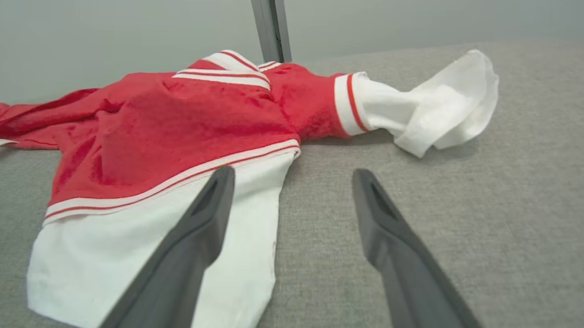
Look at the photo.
closer one (the surface at (369, 319), the surface at (490, 157)):
the surface at (369, 319)
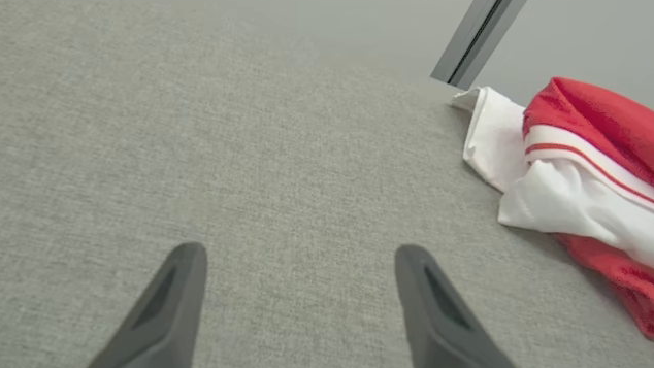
closer one (the surface at (205, 87), the surface at (249, 281)):
the surface at (249, 281)
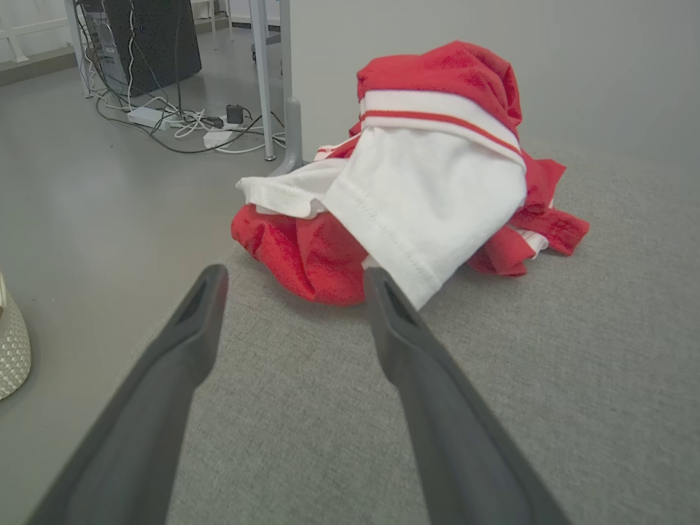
closer one (the surface at (206, 193), the surface at (538, 88)):
the surface at (538, 88)
